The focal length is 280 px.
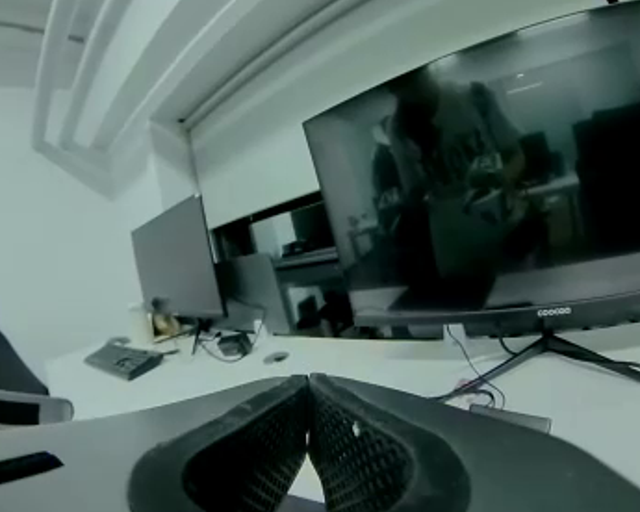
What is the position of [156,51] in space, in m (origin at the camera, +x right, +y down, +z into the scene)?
(-0.706, -0.893, 0.931)

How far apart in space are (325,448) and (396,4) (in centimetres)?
101.3

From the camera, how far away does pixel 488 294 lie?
0.34m

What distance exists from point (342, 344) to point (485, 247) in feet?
1.38

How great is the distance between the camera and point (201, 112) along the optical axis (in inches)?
46.23

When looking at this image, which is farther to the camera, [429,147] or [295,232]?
[295,232]

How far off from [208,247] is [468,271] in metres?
0.62

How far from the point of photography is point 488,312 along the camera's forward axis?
1.146ft

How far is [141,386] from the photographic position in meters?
0.60

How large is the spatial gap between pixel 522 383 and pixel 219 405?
423 mm

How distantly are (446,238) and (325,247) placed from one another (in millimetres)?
727

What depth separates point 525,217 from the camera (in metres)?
0.30

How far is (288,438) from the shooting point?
0.301 feet

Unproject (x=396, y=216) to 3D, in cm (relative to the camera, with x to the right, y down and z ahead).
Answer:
(10.9, -5.6, 39.0)

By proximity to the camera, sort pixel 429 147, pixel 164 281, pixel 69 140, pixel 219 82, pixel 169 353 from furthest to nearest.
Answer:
pixel 69 140 > pixel 219 82 > pixel 164 281 > pixel 169 353 > pixel 429 147

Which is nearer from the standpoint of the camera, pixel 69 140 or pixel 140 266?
pixel 140 266

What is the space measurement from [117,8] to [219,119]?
624 millimetres

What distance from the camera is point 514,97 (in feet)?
0.88

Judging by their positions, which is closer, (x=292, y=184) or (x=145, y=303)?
(x=292, y=184)

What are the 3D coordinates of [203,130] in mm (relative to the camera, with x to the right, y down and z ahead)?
(-571, -614, 1228)

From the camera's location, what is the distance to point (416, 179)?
360 mm

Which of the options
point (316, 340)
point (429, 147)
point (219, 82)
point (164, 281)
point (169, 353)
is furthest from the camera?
point (219, 82)

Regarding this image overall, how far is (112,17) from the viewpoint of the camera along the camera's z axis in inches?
26.84
